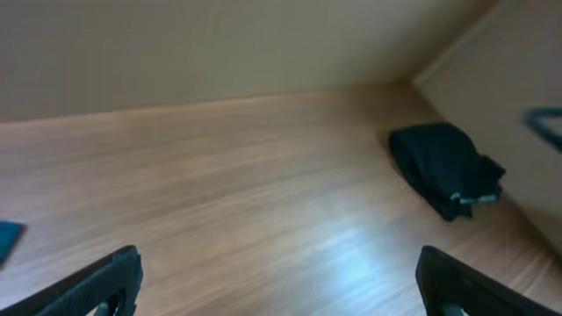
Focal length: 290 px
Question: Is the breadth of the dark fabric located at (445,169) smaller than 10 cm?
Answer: No

